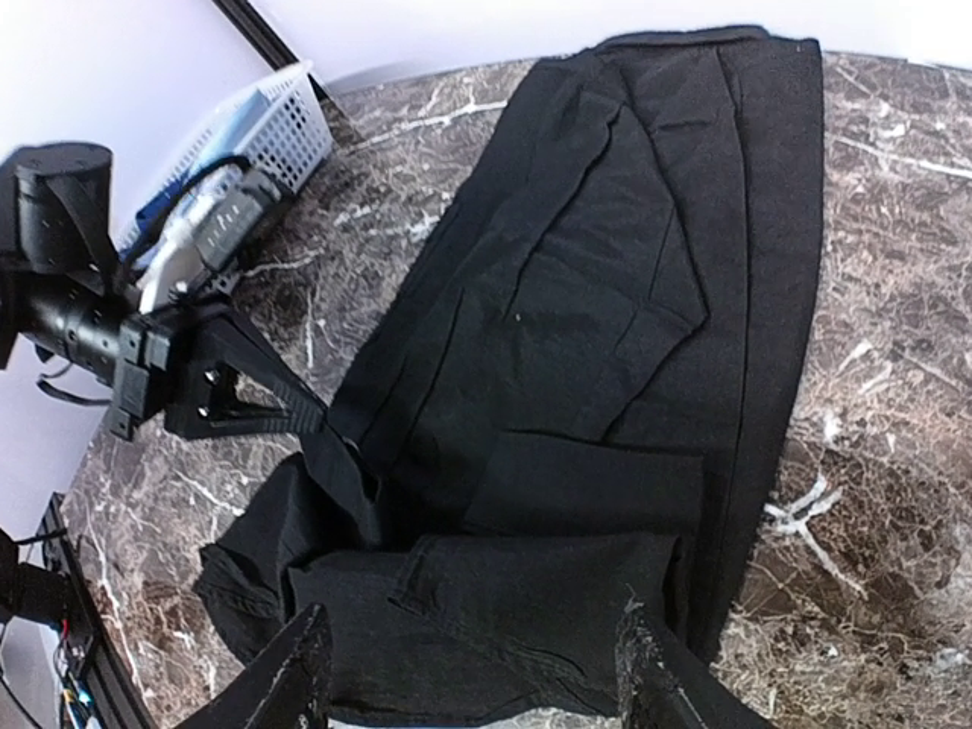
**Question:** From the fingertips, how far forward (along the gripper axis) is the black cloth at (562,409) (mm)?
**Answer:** 162

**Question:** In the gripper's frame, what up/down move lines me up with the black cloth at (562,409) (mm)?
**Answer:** down by 44

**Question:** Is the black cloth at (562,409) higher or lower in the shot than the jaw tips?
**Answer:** higher

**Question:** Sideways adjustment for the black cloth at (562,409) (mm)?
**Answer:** right by 44

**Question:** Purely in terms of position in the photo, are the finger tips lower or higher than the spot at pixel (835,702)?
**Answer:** higher

